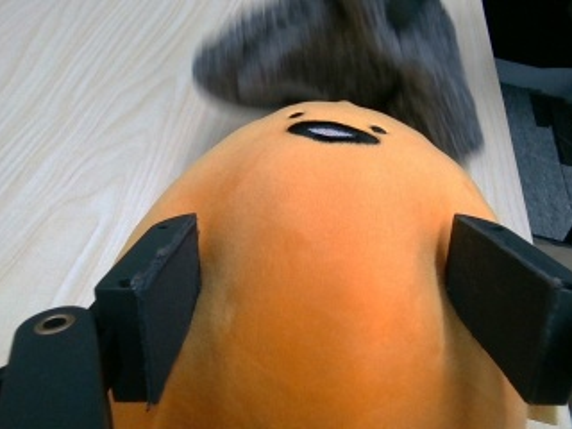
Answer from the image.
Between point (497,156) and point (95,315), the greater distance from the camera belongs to point (497,156).
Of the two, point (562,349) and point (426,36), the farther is point (426,36).
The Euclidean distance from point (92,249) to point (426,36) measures 18.4 centimeters.
